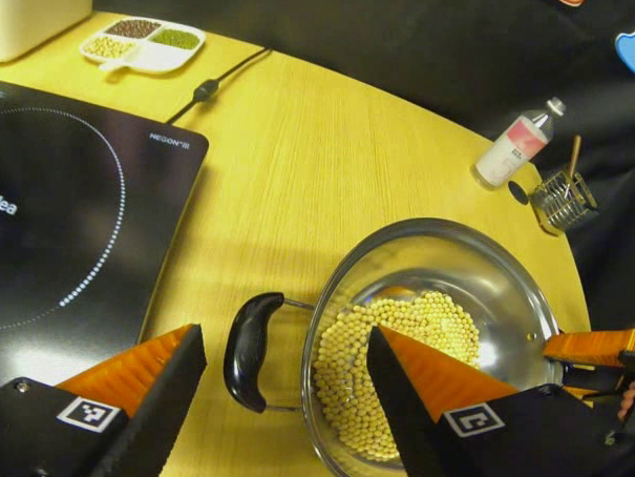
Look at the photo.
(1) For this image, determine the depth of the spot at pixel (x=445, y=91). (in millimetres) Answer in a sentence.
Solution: The camera sees the spot at pixel (x=445, y=91) at a depth of 474 millimetres.
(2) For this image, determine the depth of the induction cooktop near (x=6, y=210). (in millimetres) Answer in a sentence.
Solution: The camera sees the induction cooktop near (x=6, y=210) at a depth of 143 millimetres.
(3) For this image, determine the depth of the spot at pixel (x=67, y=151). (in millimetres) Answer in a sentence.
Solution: The camera sees the spot at pixel (x=67, y=151) at a depth of 182 millimetres.
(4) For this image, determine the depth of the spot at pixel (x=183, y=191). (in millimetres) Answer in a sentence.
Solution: The camera sees the spot at pixel (x=183, y=191) at a depth of 213 millimetres.
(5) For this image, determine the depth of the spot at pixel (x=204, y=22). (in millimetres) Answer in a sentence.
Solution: The camera sees the spot at pixel (x=204, y=22) at a depth of 385 millimetres.
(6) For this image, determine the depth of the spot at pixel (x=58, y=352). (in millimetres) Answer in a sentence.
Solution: The camera sees the spot at pixel (x=58, y=352) at a depth of 130 millimetres.
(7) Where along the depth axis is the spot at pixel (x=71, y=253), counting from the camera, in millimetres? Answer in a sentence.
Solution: Relative to the camera, the spot at pixel (x=71, y=253) sits at a depth of 158 millimetres.
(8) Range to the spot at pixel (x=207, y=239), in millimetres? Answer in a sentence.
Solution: The spot at pixel (x=207, y=239) sits 254 millimetres from the camera.
